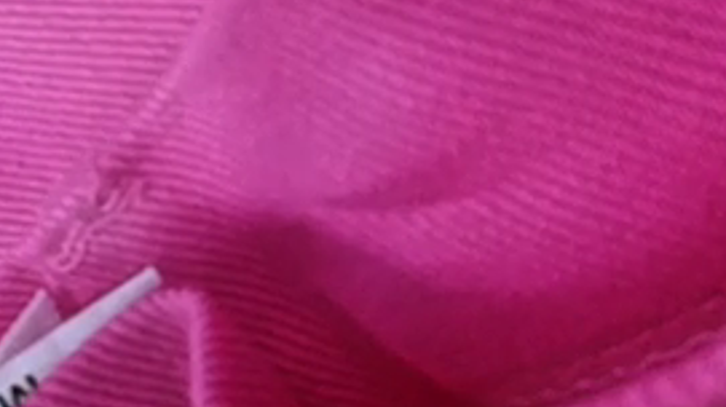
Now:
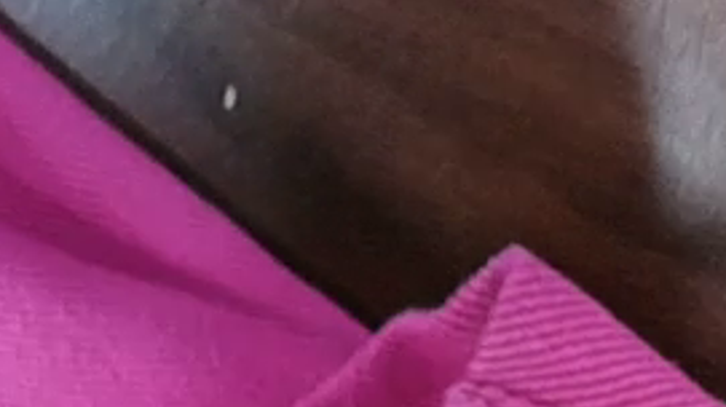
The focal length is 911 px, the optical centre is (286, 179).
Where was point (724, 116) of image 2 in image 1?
out of view
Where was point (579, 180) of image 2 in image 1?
out of view
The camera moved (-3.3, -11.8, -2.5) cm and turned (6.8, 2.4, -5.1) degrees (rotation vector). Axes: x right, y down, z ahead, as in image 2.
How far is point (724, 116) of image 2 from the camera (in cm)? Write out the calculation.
In image 1: out of view, so can't triangulate
Depth ≈ 9.8 cm
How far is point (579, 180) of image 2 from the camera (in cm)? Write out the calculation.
In image 1: out of view, so can't triangulate
Depth ≈ 10.4 cm
